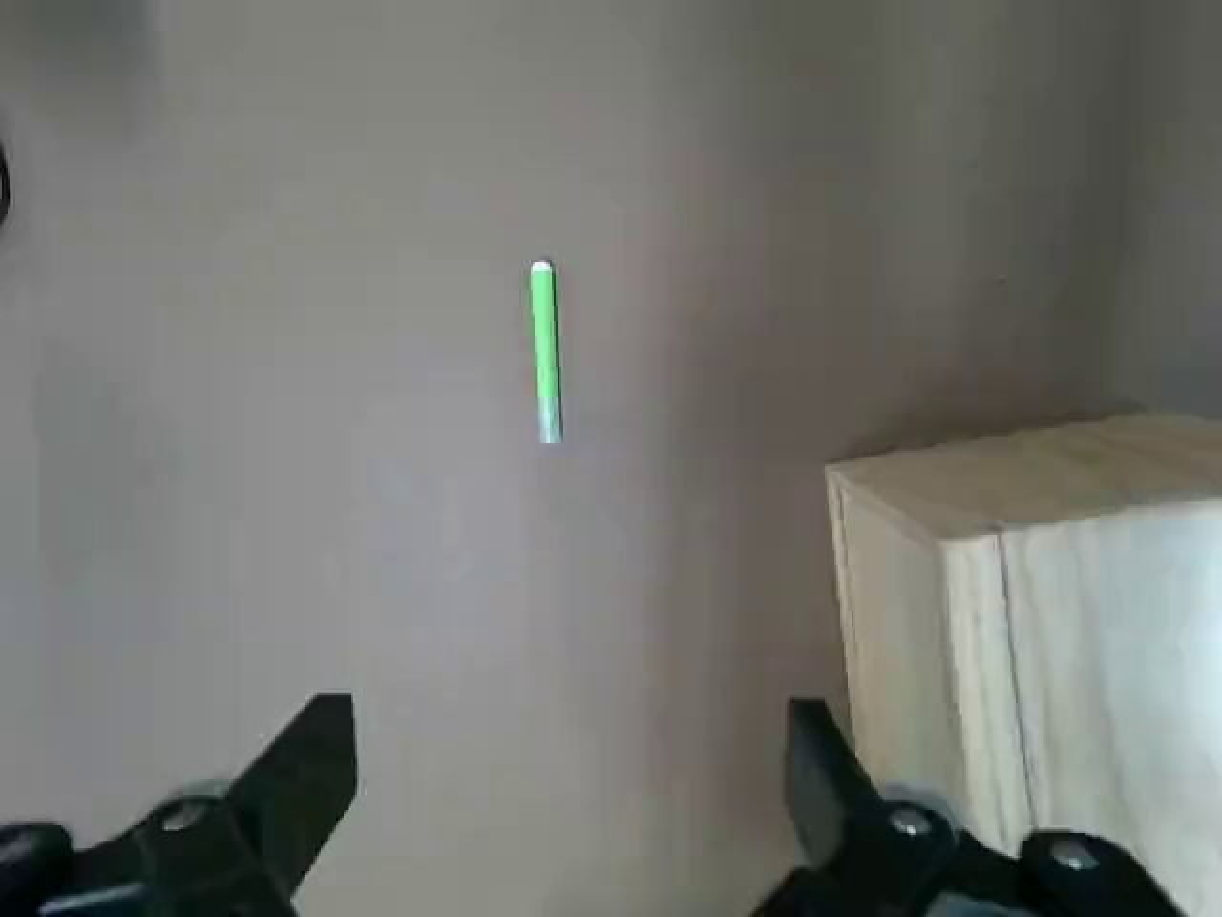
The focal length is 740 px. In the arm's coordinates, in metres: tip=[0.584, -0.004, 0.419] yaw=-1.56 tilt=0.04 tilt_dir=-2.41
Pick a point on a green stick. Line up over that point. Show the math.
Green stick: pixel (545, 352)
Spot straight below the gripper: (597, 449)
Error right in the image ≈ -0.038 m
Error up in the image ≈ 0.073 m
Image right, in the arm's axes = (cos(yaw), sin(yaw)) = (cos(-1.56), sin(-1.56)) = (0.011, -1.000)
Image up, in the arm's axes = (-sin(yaw), cos(yaw)) = (1.000, 0.011)
Move = error right × image right + error up × image up = -0.038 × (0.011, -1.000) + 0.073 × (1.000, 0.011) = (0.073, 0.039) m
Target = tip + move = (0.584, -0.004) + (0.073, 0.039) = (0.657, 0.035) m
Distance to move = √(0.073² + 0.039²) = 0.083 m
Already lined up (within 0.02 m)? 0.083 ≥ 0.02, so no
